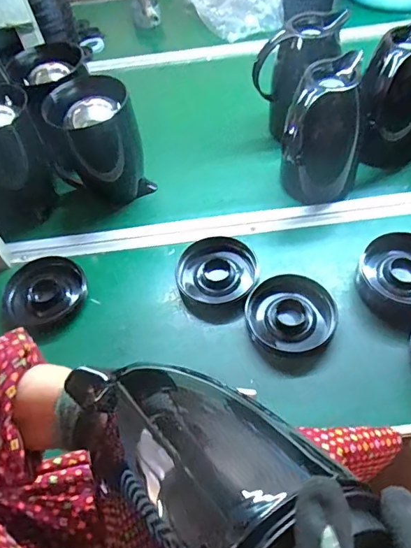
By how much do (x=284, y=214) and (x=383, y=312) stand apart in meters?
0.225

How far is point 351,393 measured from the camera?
55.6 centimetres

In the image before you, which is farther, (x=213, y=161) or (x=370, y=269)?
(x=213, y=161)

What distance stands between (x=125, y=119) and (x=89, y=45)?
544 mm

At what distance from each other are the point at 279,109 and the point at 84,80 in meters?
0.347

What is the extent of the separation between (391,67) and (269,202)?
0.879 feet

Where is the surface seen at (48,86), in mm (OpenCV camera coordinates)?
(-248, -297, 686)

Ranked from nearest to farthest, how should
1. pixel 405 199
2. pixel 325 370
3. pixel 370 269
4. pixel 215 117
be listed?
pixel 325 370, pixel 370 269, pixel 405 199, pixel 215 117

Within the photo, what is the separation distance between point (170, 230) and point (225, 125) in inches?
13.13

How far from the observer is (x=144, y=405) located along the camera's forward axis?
32.1 centimetres

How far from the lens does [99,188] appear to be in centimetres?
79.7

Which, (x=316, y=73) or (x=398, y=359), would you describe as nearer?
(x=398, y=359)

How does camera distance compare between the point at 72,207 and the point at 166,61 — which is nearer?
the point at 72,207

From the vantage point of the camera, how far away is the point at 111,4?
1.201 metres

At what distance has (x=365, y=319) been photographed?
0.616 meters

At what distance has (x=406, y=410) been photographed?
0.547m

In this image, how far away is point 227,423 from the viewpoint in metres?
0.320

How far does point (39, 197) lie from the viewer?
0.838 metres

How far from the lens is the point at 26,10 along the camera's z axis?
91.2 cm

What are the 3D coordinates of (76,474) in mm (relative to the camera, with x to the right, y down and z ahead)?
(-125, 195, 422)

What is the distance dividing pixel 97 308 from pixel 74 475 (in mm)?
283

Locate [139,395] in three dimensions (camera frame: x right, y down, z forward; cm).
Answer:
(-4.9, 9.0, 32.1)

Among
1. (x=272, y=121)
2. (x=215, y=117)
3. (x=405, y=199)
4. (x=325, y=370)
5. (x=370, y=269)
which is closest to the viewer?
(x=325, y=370)
